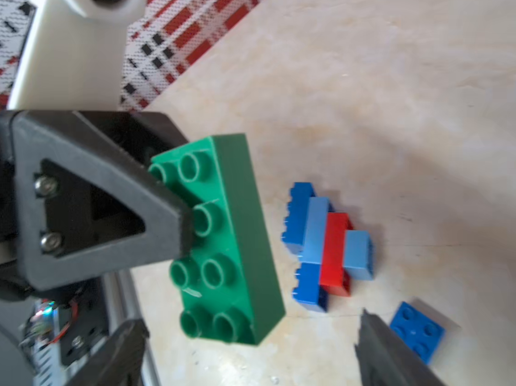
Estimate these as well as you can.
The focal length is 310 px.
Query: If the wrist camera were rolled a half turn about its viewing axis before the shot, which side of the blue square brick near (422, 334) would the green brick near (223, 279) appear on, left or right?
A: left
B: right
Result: B
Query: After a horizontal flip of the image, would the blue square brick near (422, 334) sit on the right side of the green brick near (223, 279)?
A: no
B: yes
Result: A
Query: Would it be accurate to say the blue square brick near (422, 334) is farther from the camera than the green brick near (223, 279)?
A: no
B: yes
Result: B
